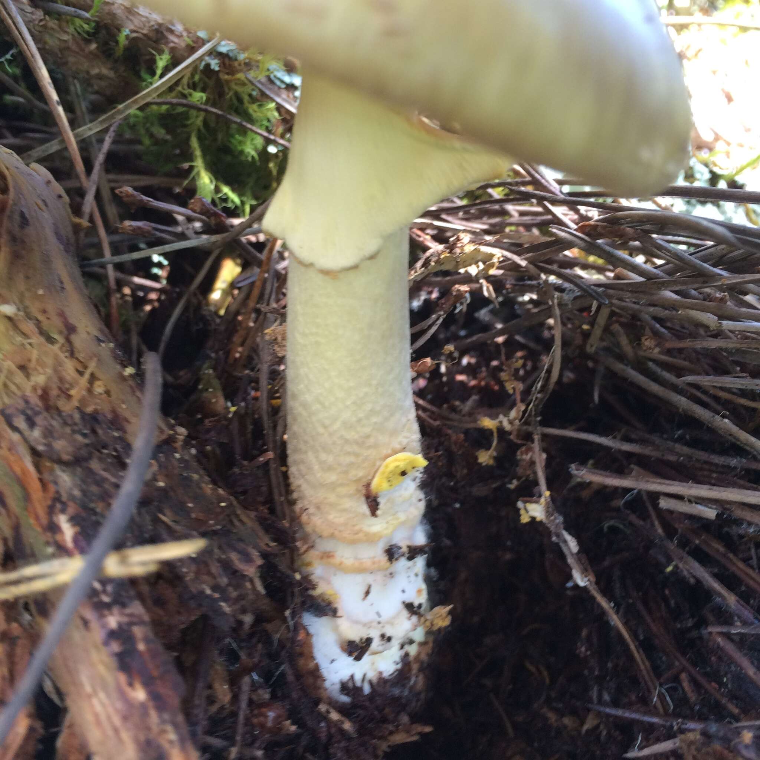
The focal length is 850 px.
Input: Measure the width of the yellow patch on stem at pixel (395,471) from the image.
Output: roughly 0.2 inches
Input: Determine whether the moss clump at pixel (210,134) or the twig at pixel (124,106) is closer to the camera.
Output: the twig
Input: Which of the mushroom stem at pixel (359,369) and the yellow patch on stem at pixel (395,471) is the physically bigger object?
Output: the mushroom stem
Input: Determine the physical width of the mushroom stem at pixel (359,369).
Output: roughly 0.9 inches
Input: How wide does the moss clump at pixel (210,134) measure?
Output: roughly 1.8 inches
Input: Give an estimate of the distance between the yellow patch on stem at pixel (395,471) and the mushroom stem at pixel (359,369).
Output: roughly 0.9 inches
